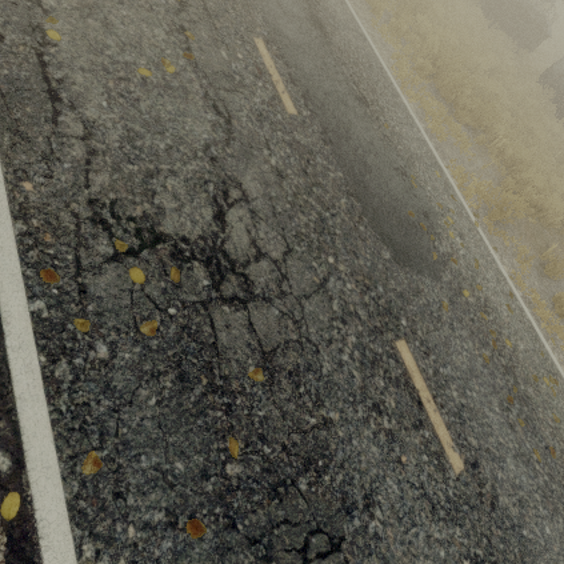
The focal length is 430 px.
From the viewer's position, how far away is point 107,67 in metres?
4.69

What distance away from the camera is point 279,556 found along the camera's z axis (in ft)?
10.9

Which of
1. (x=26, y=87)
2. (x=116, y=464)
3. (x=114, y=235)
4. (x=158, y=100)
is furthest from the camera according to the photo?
(x=158, y=100)

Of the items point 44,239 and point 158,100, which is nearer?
point 44,239

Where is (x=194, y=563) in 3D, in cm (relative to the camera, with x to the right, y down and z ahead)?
(-60, 193, 306)

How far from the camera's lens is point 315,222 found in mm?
5204

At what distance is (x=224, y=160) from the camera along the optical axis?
490cm

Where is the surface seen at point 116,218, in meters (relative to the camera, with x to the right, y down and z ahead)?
(-1.48, -0.59, 3.94)

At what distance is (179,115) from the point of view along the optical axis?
488 centimetres

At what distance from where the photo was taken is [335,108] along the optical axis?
265 inches

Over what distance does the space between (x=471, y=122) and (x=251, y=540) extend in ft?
34.3

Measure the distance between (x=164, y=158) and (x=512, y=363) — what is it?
5481 millimetres

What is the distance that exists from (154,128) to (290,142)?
1.84 meters

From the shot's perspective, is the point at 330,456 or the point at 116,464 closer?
the point at 116,464

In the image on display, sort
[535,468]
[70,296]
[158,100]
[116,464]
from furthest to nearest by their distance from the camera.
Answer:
[535,468], [158,100], [70,296], [116,464]

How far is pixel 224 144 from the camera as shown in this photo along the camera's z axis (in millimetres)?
5018

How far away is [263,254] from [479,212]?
5787 millimetres

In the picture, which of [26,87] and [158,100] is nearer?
[26,87]

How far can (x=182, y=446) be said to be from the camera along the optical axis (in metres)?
3.35

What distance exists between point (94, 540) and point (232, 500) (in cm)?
95

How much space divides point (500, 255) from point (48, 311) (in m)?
7.60

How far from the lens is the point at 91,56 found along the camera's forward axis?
4645mm

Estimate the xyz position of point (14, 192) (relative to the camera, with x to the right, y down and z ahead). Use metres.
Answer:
(-2.19, -0.74, 3.63)
